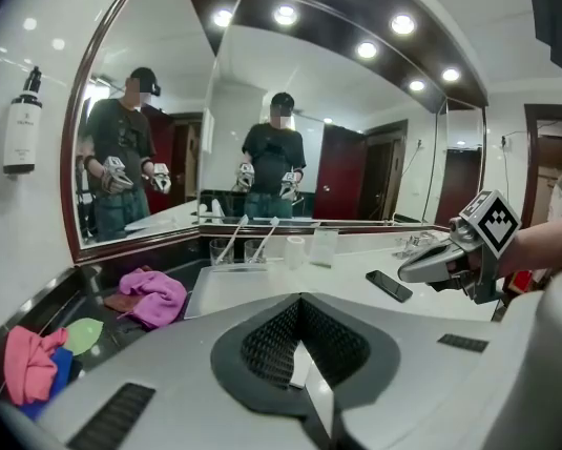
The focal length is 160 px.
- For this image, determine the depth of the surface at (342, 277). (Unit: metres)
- 0.533 metres
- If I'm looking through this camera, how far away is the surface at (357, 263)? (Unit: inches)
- 24.7 inches
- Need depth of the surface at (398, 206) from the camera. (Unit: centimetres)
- 146.3 centimetres
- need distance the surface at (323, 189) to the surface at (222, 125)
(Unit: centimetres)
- 148.4 centimetres
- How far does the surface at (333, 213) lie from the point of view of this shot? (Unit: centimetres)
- 218.9 centimetres
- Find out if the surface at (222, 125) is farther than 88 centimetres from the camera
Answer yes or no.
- Yes
